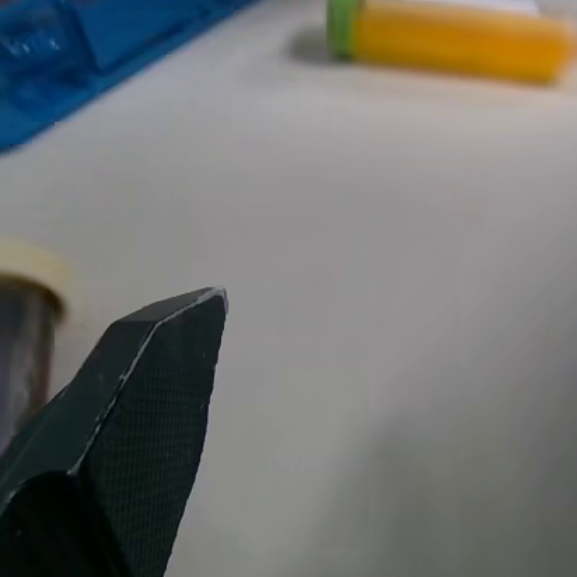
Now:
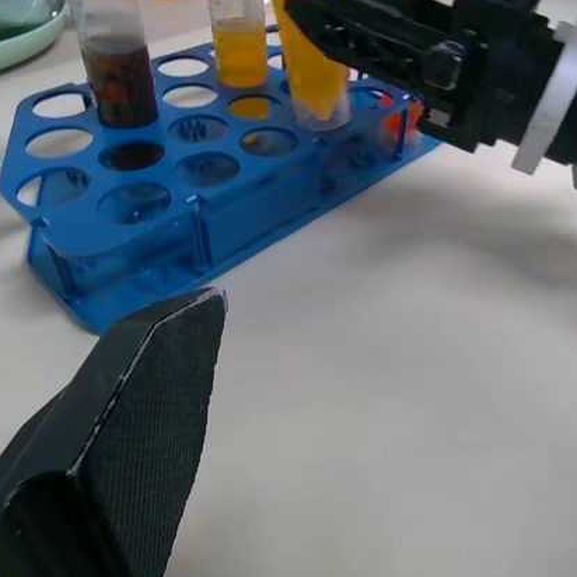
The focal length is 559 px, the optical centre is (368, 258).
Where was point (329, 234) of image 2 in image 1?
[228, 34]
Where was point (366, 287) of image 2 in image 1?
[274, 75]
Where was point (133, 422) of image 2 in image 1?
on the gripper
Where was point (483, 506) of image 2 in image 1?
[417, 241]
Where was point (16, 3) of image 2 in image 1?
out of view
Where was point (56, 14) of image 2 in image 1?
out of view
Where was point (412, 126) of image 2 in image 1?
out of view
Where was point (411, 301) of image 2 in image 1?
[323, 81]
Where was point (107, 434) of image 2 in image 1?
on the gripper
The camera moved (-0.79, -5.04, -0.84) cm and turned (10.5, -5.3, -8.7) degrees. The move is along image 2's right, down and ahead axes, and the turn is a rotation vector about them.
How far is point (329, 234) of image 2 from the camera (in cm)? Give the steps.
Match in image 1: (228, 34)
Lens distortion: small
Corrected for the turn = (228, 34) rotated by (-10.5, 5.3, 8.7) degrees = (313, 135)
Parallax in y = 135 − 234 = -99 px
Pixels from centre = 135 − 258 = -123 px
Depth = (focal length × move down − pixels from centre × move ahead) / parallax = (559 × (-5.04) − (-123) × (-0.84)) / (-99) = (-2817.36 − 103.32) / (-99) = -2920.68 / (-99) = 29.5 cm
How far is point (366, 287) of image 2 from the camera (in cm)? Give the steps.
Match in image 1: (274, 75)
Lens distortion: small
Corrected for the turn = (274, 75) rotated by (-10.5, 5.3, 8.7) degrees = (349, 176)
Parallax in y = 176 − 287 = -111 px
Pixels from centre = 176 − 258 = -82 px
Depth = (focal length × move down − pixels from centre × move ahead) / parallax = (559 × (-5.04) − (-82) × (-0.84)) / (-111) = (-2817.36 − 68.88) / (-111) = -2886.24 / (-111) = 26.0 cm
